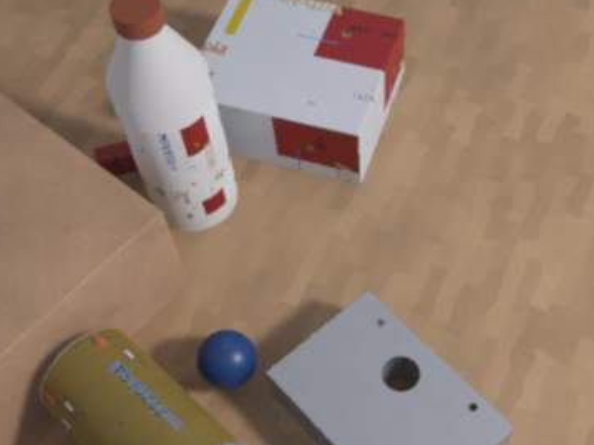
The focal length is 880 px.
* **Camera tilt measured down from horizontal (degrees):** 55
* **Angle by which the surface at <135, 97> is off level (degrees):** 63
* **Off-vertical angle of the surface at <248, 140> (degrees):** 0
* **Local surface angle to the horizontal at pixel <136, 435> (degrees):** 16
